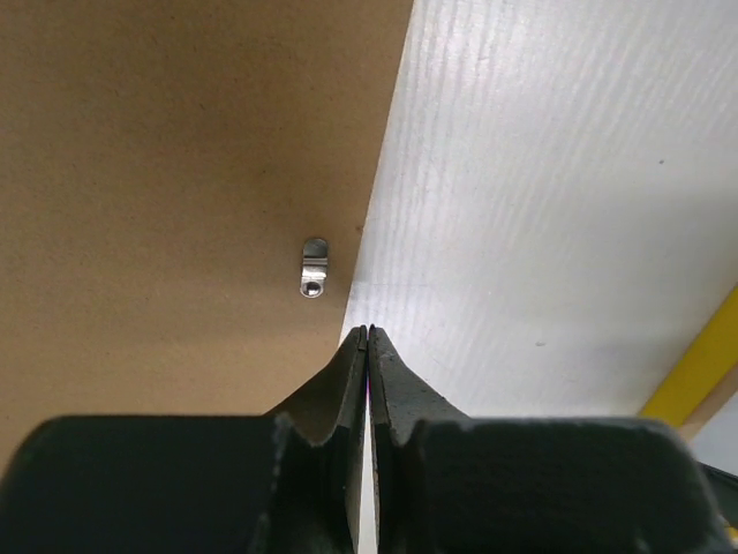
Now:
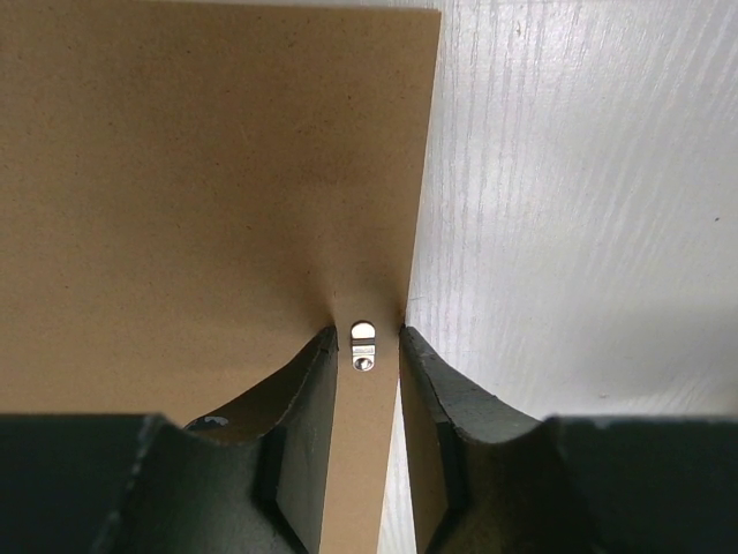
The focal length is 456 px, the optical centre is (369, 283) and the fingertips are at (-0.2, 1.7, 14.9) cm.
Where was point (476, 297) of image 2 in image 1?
[434, 223]
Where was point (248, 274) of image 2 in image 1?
[195, 166]
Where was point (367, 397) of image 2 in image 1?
[311, 330]
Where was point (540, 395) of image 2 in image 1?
[483, 339]
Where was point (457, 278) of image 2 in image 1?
[418, 198]
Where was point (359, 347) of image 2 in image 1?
[309, 268]
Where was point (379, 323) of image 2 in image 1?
[334, 244]
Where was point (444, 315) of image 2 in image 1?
[401, 239]
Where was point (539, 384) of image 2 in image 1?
[483, 327]
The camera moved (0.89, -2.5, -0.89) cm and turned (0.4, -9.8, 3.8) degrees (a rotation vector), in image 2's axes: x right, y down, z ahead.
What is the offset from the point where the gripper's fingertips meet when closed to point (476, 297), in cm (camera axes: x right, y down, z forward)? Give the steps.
Match in image 1: (434, 223)
Lens distortion: small
Corrected for the turn = (434, 223) rotated by (-0.4, 9.8, -3.8) degrees = (512, 217)
Parallax in y = 217 - 297 = -80 px
Pixels from centre = 217 - 283 = -66 px
Depth = (focal length × move down - pixels from centre × move ahead) / parallax = (456 × (-2.5) - (-66) × (-0.89)) / (-80) = (-1140 - 58.74) / (-80) = -1198.74 / (-80) = 15.0 cm
Right of the camera = (x - centre x) × depth / focal length = (476 - 369) × 15.0 / 456 = 3.5 cm
Down from the camera = (y - centre y) × depth / focal length = (297 - 283) × 15.0 / 456 = 0.5 cm
Offset = (right, down, depth) - fingertips = (3.5, 0.5, 15.0) - (-0.2, 1.7, 14.9) = (3.7, -1.2, 0.1) cm
Between the fingers? maybe
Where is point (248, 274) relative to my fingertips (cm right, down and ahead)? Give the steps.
Match in image 1: (195, 166)
Lens distortion: small
Corrected for the turn = (195, 166) rotated by (-0.4, 9.8, -3.8) degrees = (273, 184)
Parallax in y = 184 - 274 = -90 px
Pixels from centre = 184 - 283 = -99 px
Depth = (focal length × move down - pixels from centre × move ahead) / parallax = (456 × (-2.5) - (-99) × (-0.89)) / (-90) = (-1140 - 88.11) / (-90) = -1228.11 / (-90) = 13.6 cm
Right of the camera = (x - centre x) × depth / focal length = (248 - 369) × 13.6 / 456 = -3.6 cm
Down from the camera = (y - centre y) × depth / focal length = (274 - 283) × 13.6 / 456 = -0.3 cm
Offset = (right, down, depth) - fingertips = (-3.6, -0.3, 13.6) - (-0.2, 1.7, 14.9) = (-3.4, -2.0, -1.3) cm
Between the fingers? no
